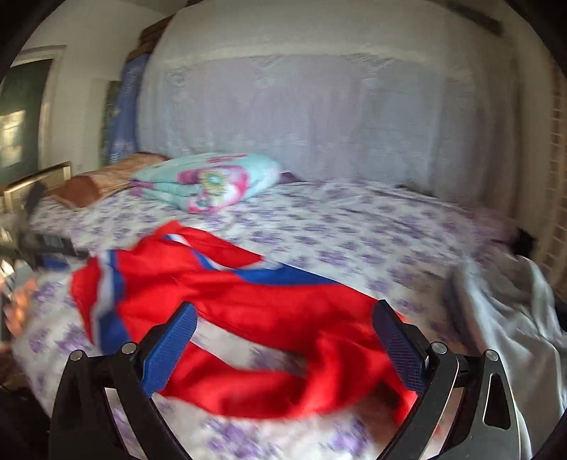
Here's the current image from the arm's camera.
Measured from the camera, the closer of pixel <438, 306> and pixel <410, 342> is pixel <410, 342>.
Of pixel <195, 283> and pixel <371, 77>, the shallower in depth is pixel <195, 283>.
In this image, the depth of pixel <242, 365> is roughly 209 mm.
